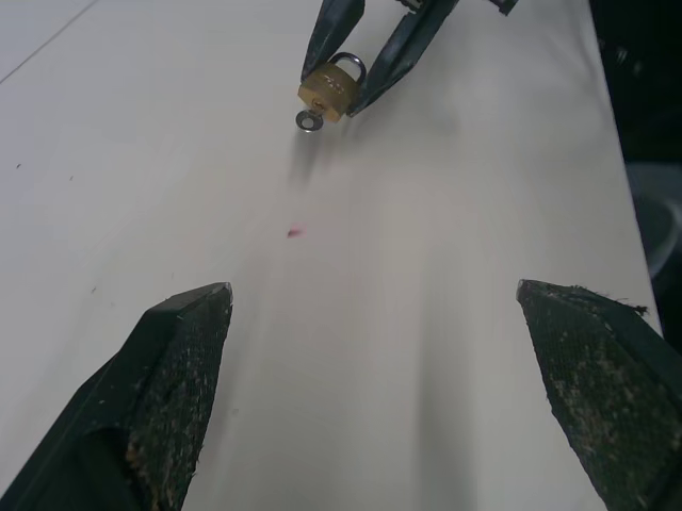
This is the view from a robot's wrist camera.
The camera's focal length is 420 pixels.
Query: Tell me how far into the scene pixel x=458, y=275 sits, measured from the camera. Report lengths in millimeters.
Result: 190 mm
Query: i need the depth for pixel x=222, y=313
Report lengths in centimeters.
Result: 9.8 cm
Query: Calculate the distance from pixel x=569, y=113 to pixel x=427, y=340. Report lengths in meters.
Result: 0.184 m
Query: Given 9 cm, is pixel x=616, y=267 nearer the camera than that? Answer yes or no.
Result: no
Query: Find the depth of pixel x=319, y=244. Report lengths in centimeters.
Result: 19.9 cm
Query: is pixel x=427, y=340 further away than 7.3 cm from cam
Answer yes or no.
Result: yes
